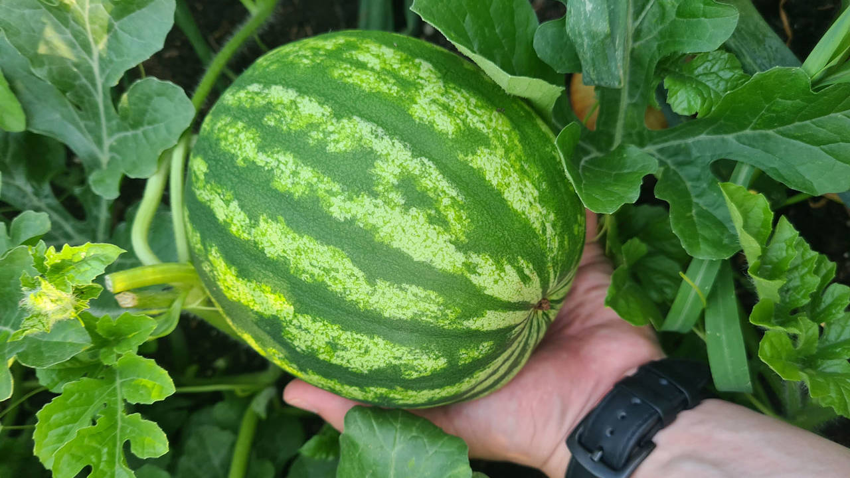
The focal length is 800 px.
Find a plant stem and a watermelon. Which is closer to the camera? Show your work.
Plant stem: pixel (178, 196), depth ~ 34.0 cm
Watermelon: pixel (382, 218), depth ~ 28.2 cm
Compare the depths: 28.2 < 34.0
Answer: watermelon
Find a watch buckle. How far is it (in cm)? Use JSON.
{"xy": [597, 454], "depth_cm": 34.3}
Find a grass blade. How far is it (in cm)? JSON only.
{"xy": [726, 336], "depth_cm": 33.0}
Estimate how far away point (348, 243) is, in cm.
28.4
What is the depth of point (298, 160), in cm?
28.6
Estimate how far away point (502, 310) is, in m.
0.303
